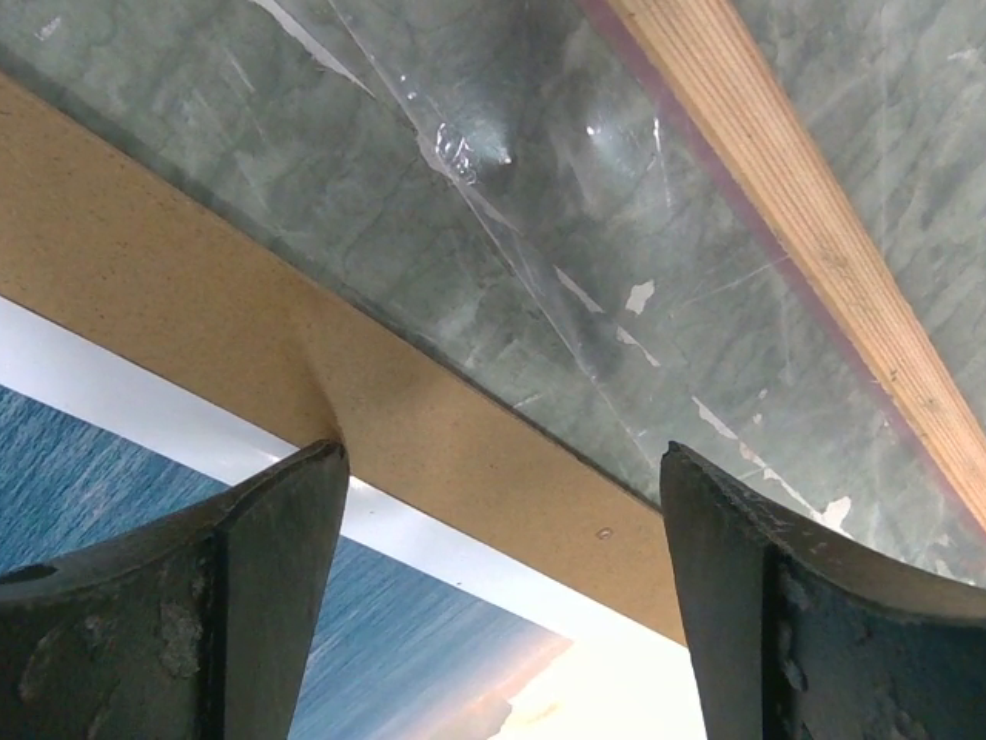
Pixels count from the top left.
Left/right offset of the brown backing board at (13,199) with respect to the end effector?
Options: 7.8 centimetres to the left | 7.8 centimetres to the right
7.8 centimetres to the left
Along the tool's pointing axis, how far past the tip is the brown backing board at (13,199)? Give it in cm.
0.9 centimetres
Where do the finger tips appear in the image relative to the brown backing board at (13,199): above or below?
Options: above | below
below
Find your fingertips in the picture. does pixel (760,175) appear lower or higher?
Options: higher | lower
higher
